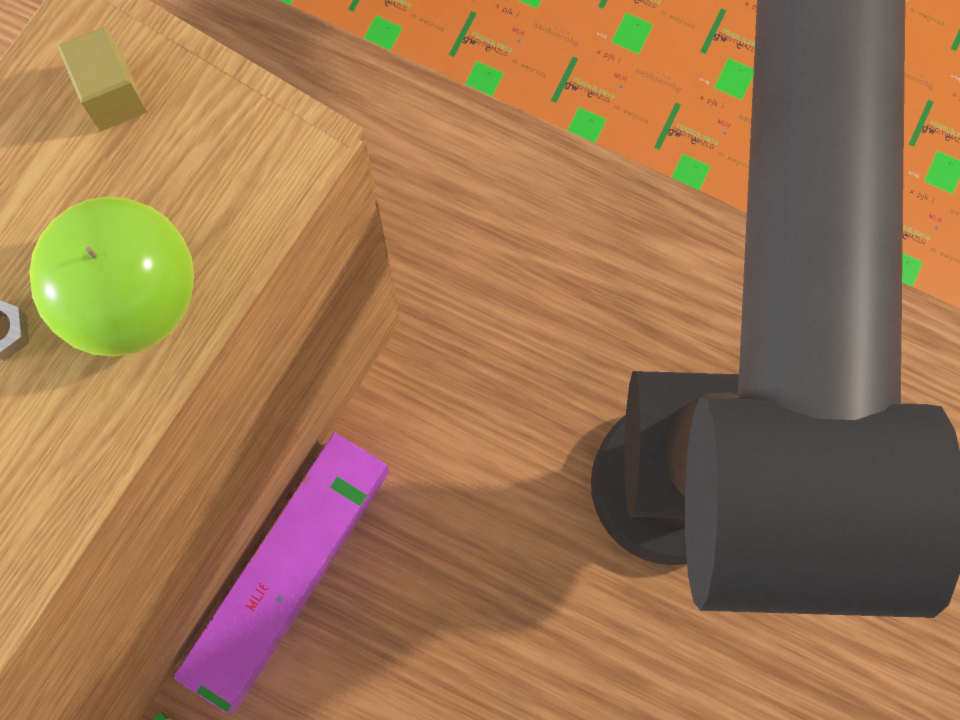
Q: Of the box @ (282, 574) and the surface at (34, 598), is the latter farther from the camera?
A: no
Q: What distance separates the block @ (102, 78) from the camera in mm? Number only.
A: 695
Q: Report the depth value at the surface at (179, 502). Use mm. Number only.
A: 800
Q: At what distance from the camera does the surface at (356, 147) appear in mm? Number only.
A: 731
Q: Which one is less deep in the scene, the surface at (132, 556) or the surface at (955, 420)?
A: surface at (132, 556)
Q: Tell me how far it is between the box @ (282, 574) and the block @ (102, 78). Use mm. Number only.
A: 442
